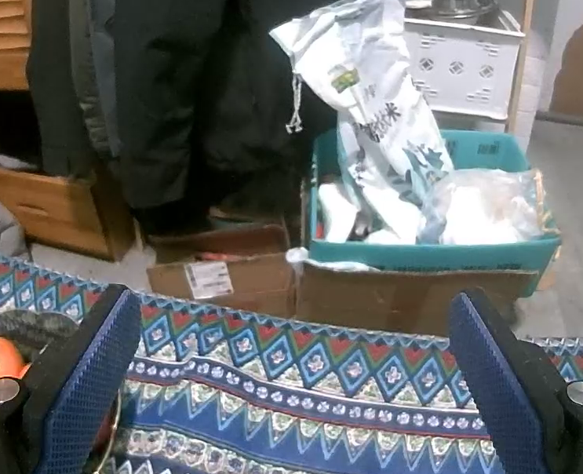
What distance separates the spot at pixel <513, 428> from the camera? approximately 0.079 m
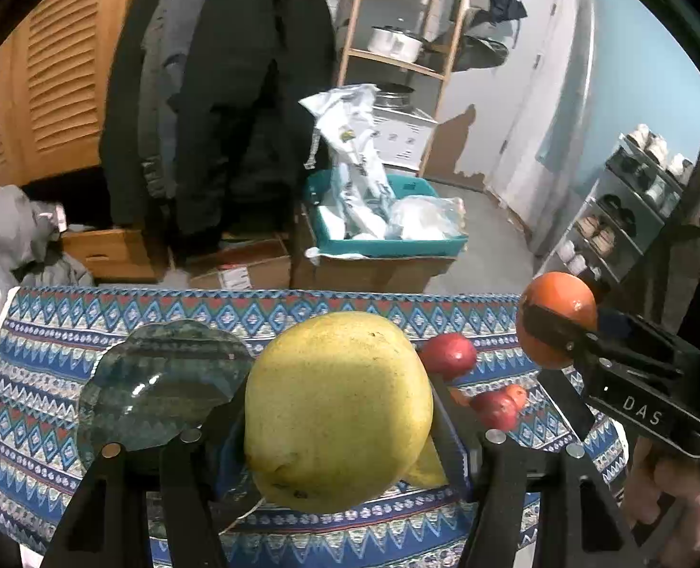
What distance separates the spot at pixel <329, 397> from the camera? approximately 0.073 m
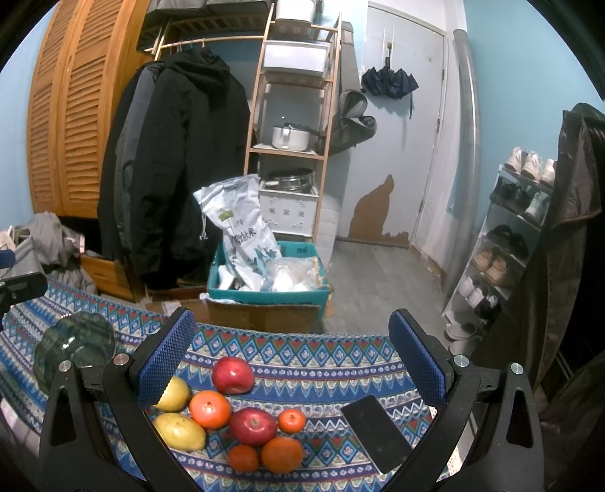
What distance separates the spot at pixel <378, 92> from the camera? approximately 1.240 m
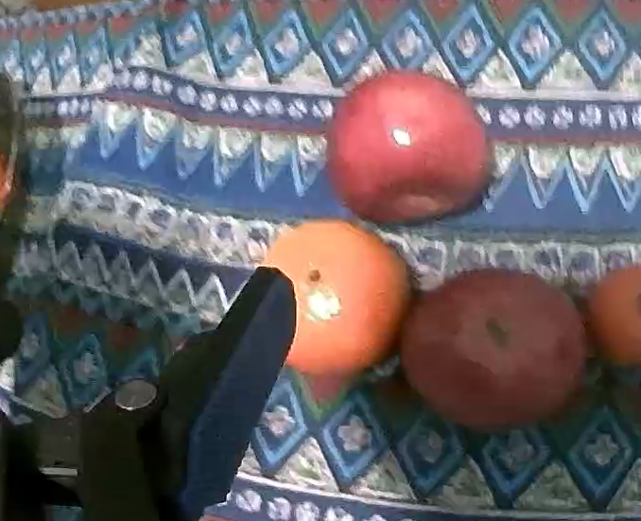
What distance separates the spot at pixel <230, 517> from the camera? approximately 0.254 m
